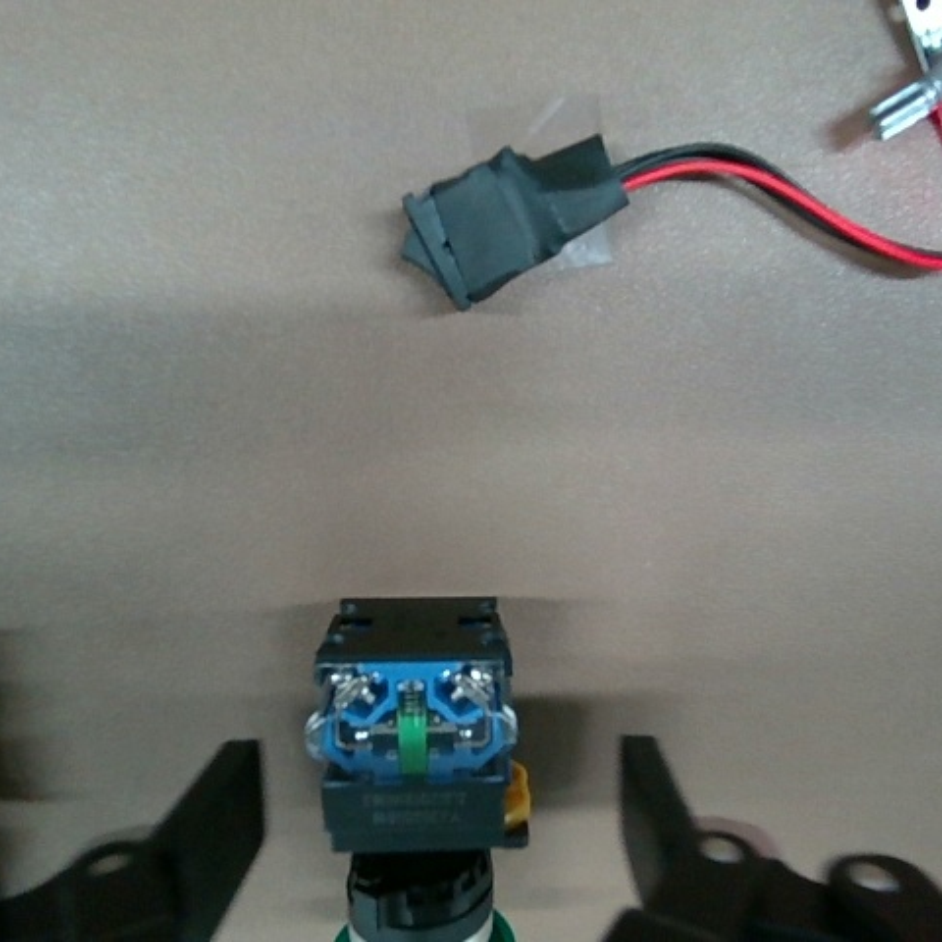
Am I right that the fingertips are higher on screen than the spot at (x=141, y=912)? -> Yes.
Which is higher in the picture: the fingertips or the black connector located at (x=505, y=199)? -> The black connector located at (x=505, y=199) is higher in the picture.
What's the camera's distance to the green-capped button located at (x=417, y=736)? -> 0.134m.
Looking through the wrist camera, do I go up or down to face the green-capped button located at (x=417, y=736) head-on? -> Go up.
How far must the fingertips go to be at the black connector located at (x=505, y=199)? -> My estimate: 0.116m.
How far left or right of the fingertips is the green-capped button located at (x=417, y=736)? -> Roughly 0.003m left.
